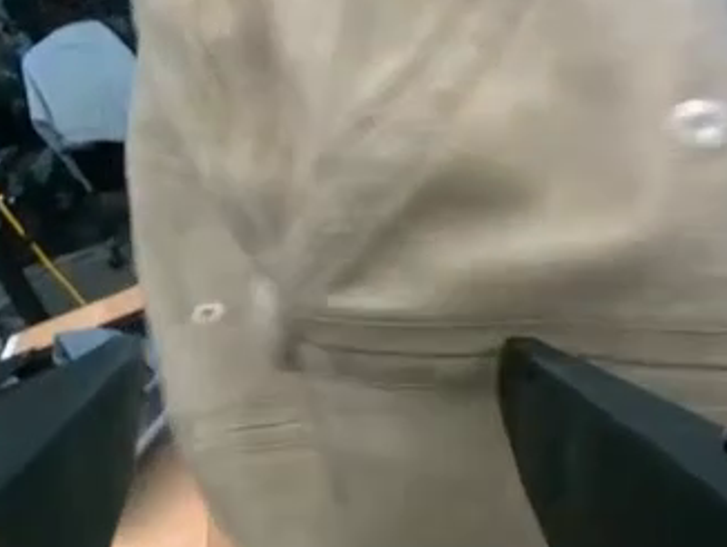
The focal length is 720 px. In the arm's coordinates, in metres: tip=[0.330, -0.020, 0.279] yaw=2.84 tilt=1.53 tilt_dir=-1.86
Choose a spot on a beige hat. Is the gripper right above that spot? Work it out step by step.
Beige hat: at (458, 146)
Going straight down, the gripper lands at: (391, 513)
Gap right in the picture ≈ 0.030 m
Gap up in the picture ≈ 0.015 m
Picture right, in the arm's axes = (cos(yaw), sin(yaw)) = (cos(2.84), sin(2.84)) = (-0.955, 0.297)
Picture up, in the arm's axes = (-sin(yaw), cos(yaw)) = (-0.297, -0.955)
Move = gap right × picture right + gap up × picture up = 0.030 × (-0.955, 0.297) + 0.015 × (-0.297, -0.955) = (-0.033, -0.005) m
New position = tip + move = (0.330, -0.020) + (-0.033, -0.005) = (0.297, -0.025) m
Length of the move = √((-0.033)² + (-0.005)²) = 0.033 m
Lined up (within 0.02 m)? 0.033 ≥ 0.02, so no
